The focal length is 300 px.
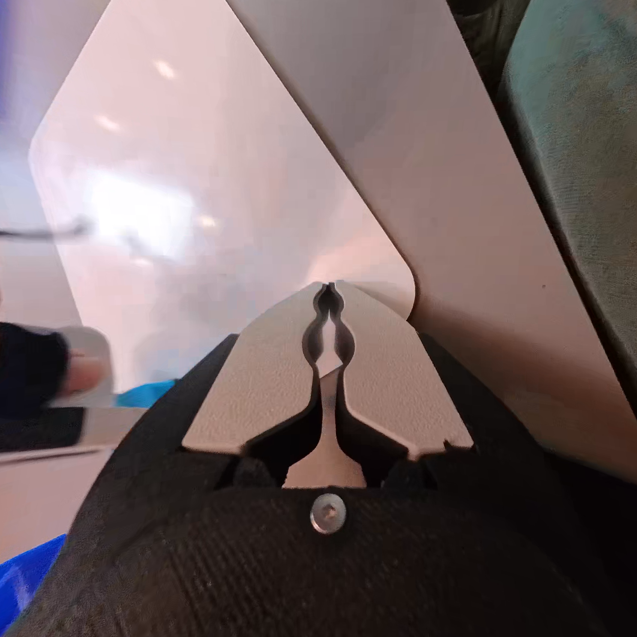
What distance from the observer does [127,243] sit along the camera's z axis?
0.222m

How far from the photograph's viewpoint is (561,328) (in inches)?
4.26

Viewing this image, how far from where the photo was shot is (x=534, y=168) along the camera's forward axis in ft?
0.363

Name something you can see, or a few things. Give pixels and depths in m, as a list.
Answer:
- pale table [360,64]: 0.141 m
- white whiteboard [204,141]: 0.187 m
- black glove [25,360]: 0.123 m
- eraser [146,394]: 0.185 m
- grey-green cloth [613,180]: 0.087 m

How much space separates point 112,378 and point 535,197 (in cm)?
20.9

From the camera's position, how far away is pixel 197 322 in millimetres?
192

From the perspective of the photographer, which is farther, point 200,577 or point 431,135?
point 431,135

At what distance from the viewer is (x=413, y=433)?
0.067m

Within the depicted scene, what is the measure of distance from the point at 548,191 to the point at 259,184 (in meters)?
0.137

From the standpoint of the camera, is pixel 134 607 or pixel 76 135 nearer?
pixel 134 607

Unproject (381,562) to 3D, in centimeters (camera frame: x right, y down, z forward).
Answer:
(0.9, 3.6, 4.6)

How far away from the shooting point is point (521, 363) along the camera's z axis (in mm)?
114

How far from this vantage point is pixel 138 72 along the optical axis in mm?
215

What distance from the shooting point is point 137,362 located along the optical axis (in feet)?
0.719

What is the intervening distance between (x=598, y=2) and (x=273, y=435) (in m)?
0.152

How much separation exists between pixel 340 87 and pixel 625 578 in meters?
0.216

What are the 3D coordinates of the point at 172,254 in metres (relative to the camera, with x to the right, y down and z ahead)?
(-0.096, -0.043, 0.202)
